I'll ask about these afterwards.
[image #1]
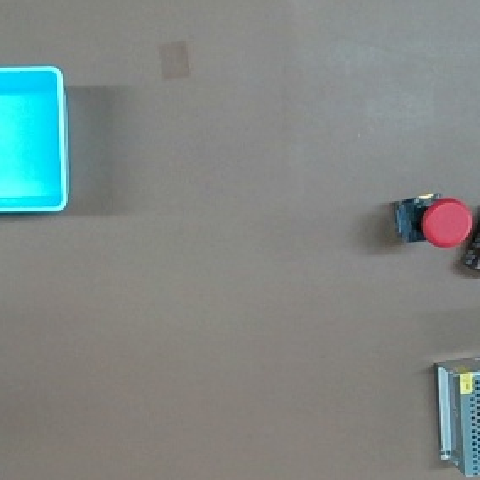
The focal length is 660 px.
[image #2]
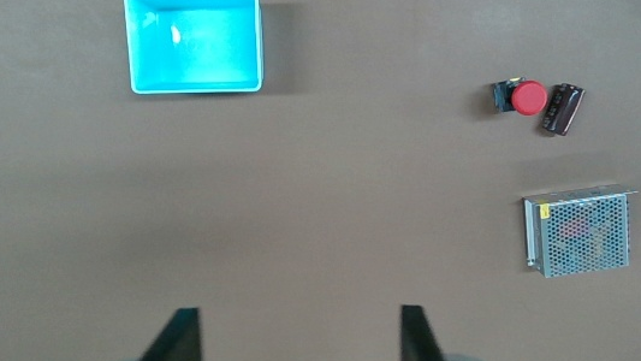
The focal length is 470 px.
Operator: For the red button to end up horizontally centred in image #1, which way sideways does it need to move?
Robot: left
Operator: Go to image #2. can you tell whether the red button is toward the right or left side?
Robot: right
